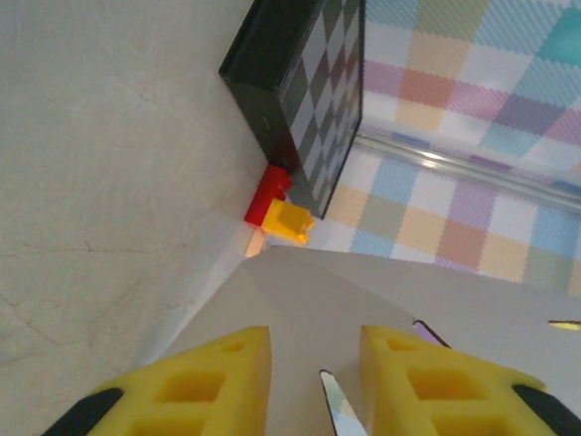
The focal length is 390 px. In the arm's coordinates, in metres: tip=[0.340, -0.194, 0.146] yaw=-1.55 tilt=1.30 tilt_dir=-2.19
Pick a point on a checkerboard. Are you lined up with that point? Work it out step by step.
Checkerboard: at (318, 78)
Spot straight below the gripper: left of the picture
Error right in the picture ≈ 0.222 m
Error up in the picture ≈ -0.142 m
Picture right, in the arm's axes = (cos(yaw), sin(yaw)) = (cos(-1.55), sin(-1.55)) = (0.021, -1.000)
Picture up, in the arm's axes = (-sin(yaw), cos(yaw)) = (1.000, 0.021)
Move = error right * picture right + error up * picture up = 0.222 * (0.021, -1.000) + (-0.142) * (1.000, 0.021) = (-0.137, -0.225) m
Target = tip + move = (0.340, -0.194) + (-0.137, -0.225) = (0.203, -0.419) m
Length of the move = sqrt((-0.137)^2 + (-0.225)^2) = 0.263 m
Lined up (within 0.02 m)? 0.263 >= 0.02, so no
